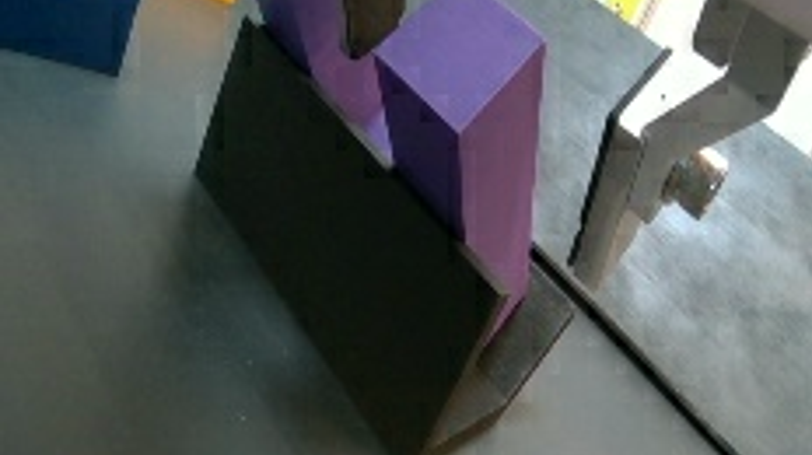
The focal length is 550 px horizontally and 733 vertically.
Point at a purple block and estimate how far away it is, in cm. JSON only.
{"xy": [463, 78], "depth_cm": 12.7}
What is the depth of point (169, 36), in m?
0.286
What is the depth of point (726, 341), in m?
0.343
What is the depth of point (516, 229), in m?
0.171
